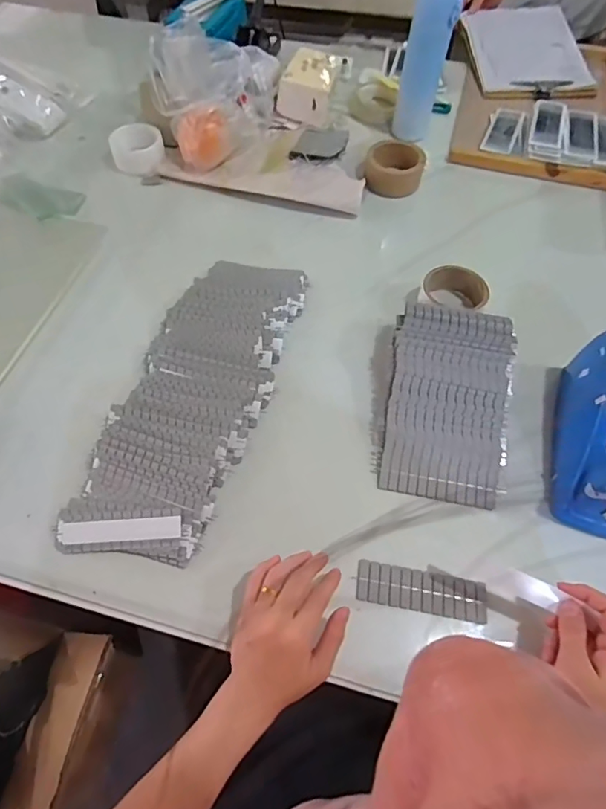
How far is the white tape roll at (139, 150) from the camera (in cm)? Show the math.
Edge pixels: (109, 148), (165, 148)
True span: about 9.5 cm
Span in the image = 165 - 109 = 56 px
Focal length: about 480 px
Distance from the camera = focal length * true span / span in the image = 480 * 9.5 / 56 = 81.4 cm
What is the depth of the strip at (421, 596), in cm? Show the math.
Edge pixels: (357, 577), (485, 604)
True span: about 13.1 cm
Span in the image = sqrt((485 - 357)^2 + (604 - 577)^2) = 131 px
Distance from the camera = focal length * true span / span in the image = 480 * 13.1 / 131 = 48.0 cm
